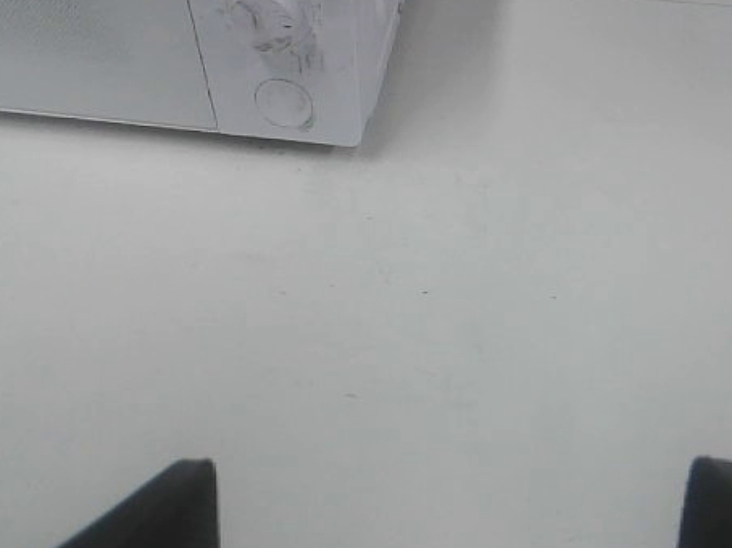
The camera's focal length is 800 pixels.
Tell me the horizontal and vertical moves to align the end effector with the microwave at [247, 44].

11.0 cm to the left, 4.8 cm up

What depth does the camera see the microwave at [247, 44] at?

around 46.8 cm

